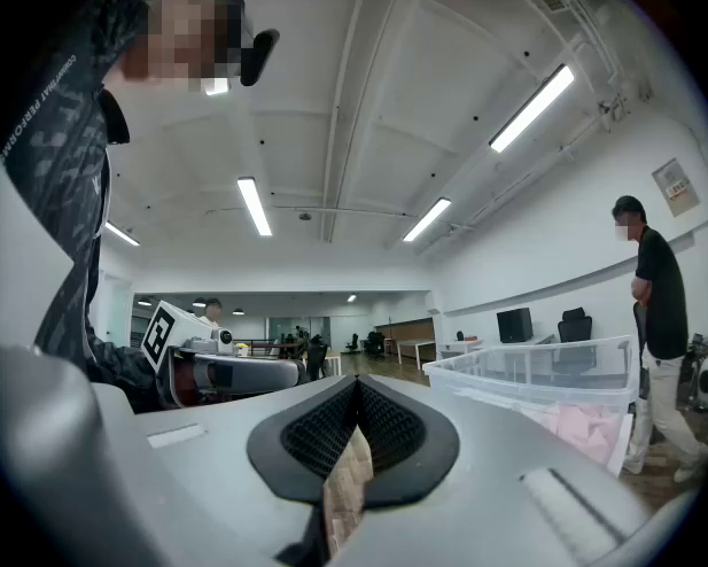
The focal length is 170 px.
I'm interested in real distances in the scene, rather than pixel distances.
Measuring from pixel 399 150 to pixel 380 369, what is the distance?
16.854 feet

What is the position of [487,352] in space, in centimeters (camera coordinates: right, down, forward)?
(61.1, 31.7, 64.1)

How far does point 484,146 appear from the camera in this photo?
1485 mm

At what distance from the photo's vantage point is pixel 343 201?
283.8cm

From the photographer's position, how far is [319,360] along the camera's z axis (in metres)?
2.50

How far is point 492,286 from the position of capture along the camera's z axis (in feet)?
9.10

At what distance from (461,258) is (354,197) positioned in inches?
107.00

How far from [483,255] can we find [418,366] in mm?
3280

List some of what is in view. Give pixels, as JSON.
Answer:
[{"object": "basket", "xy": [543, 380]}]

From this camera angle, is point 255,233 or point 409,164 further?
point 255,233

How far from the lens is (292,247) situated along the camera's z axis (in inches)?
152.05

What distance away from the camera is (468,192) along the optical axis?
2489 mm

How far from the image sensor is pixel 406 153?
6.744ft

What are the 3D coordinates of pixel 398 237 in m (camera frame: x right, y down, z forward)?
(1.025, -1.073, 3.840)

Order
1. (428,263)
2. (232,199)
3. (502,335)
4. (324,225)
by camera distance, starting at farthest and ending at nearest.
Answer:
(428,263) > (324,225) > (232,199) > (502,335)

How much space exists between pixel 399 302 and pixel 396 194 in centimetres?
430.5

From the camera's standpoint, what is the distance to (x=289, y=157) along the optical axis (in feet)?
7.03

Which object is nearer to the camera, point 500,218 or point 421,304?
point 500,218
